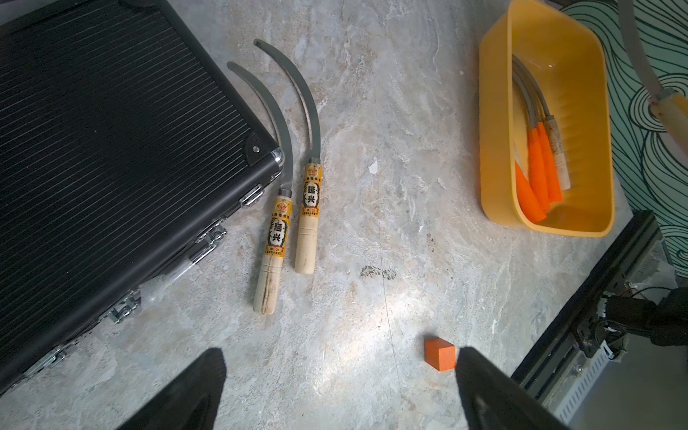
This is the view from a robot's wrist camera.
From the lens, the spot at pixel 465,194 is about 40.4 cm away.
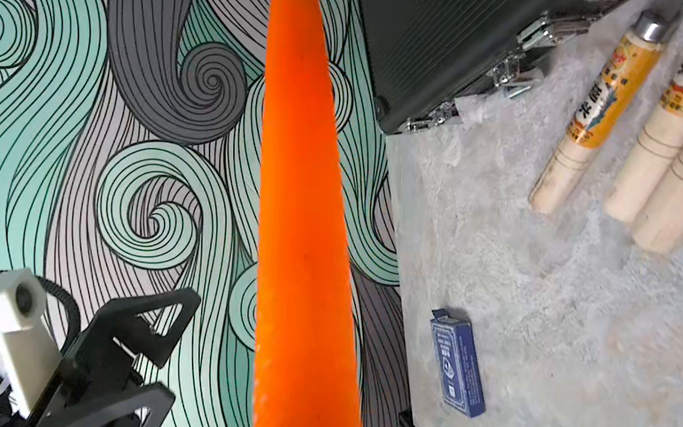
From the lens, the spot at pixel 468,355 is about 49.5 cm away.
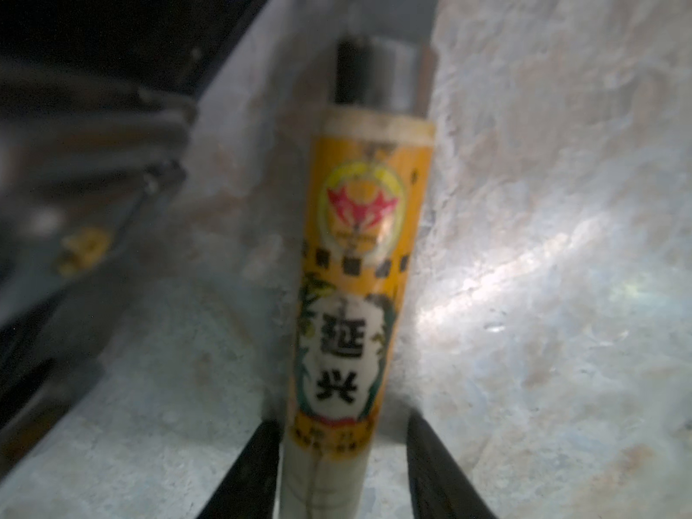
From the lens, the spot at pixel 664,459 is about 10.8 cm away.
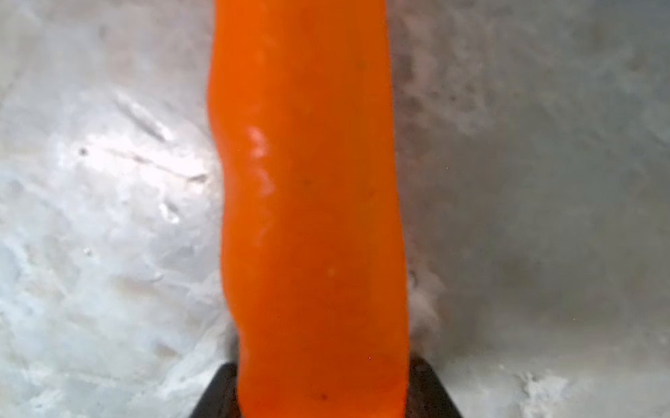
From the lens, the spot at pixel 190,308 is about 9.2 cm away.
